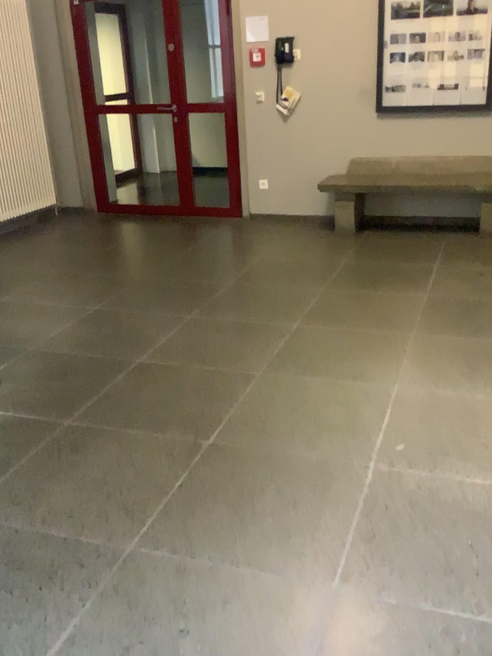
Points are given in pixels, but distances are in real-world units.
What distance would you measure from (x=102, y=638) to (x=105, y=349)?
2.07m

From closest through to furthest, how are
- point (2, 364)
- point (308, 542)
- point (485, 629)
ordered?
point (485, 629) → point (308, 542) → point (2, 364)

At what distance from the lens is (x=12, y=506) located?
2.52 metres

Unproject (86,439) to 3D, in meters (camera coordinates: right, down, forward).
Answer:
(-0.68, 0.48, 2.94)

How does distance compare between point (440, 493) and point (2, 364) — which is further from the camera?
point (2, 364)

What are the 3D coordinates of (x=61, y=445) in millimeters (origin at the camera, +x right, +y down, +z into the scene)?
(-783, 497, 2898)

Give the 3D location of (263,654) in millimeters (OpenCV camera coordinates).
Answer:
(47, 873, 1824)

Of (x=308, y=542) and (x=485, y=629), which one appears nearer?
(x=485, y=629)

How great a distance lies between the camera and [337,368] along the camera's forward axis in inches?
135

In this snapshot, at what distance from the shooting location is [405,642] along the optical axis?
72.1 inches

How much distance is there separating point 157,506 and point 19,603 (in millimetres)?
570

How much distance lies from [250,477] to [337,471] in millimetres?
335

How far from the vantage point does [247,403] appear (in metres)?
3.15

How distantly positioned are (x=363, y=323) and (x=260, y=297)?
794 millimetres

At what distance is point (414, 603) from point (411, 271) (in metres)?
3.18

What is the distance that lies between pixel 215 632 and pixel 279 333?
2170 mm

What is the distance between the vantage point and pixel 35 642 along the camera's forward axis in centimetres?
192

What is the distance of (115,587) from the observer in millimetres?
2107

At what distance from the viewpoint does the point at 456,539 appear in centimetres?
221

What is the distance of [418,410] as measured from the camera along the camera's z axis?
3010mm

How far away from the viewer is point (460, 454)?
2656 mm

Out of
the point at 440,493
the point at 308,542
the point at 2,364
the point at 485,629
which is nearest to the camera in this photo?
the point at 485,629
